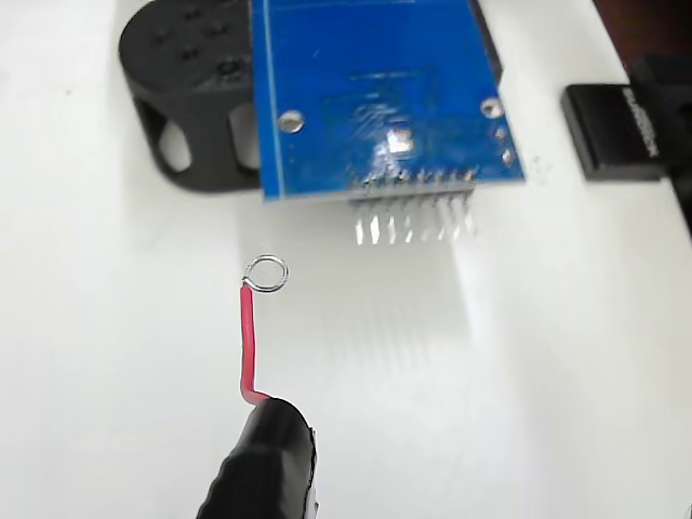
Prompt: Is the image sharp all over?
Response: No, parts of it look soft and blurry, especially towards the top.

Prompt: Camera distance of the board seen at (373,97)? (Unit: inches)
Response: approximately 10.0 inches

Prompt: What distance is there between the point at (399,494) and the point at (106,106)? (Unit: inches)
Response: approximately 8.8 inches

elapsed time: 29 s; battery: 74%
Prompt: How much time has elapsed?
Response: 29 s

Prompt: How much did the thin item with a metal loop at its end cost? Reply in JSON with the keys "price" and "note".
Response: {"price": null, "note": "The photo can't show what it cost."}

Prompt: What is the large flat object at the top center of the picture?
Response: A blue circuit board

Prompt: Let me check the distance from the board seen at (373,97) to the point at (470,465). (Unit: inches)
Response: approximately 5.5 inches

